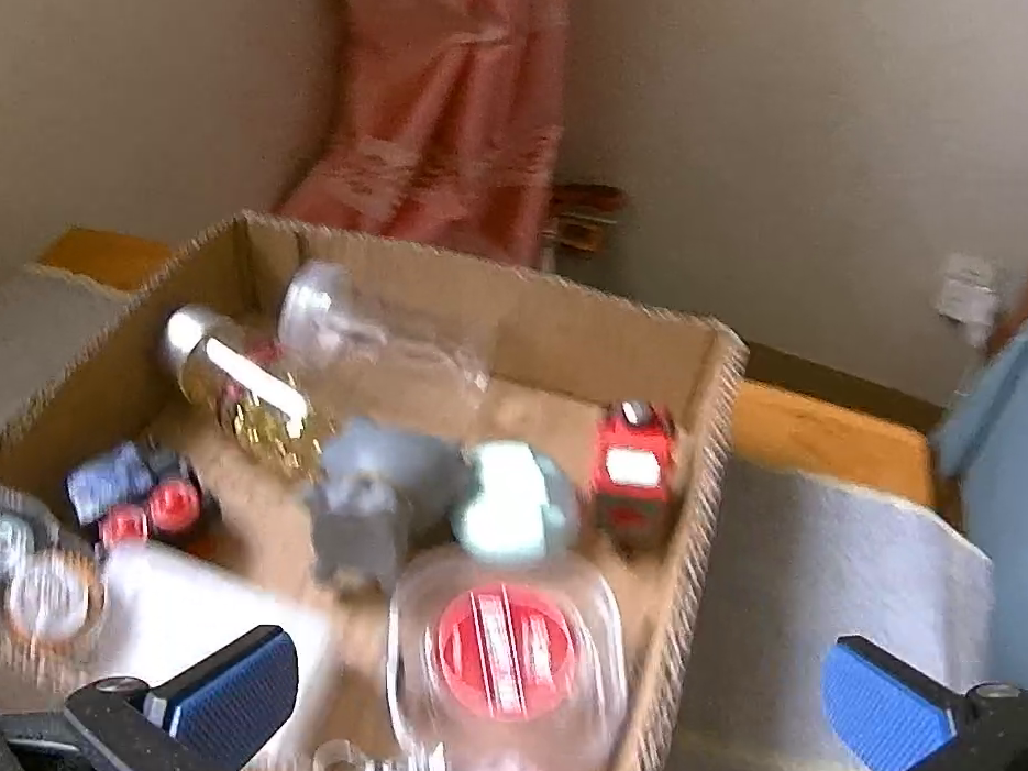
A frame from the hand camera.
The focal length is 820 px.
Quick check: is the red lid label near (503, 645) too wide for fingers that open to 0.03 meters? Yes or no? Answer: Yes
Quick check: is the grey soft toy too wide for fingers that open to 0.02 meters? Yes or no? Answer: Yes
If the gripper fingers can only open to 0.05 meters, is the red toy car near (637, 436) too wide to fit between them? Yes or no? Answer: No
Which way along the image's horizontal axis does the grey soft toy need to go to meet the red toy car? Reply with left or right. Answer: Right
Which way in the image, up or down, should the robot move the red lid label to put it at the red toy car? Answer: Up
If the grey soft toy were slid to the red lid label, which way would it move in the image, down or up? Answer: Down
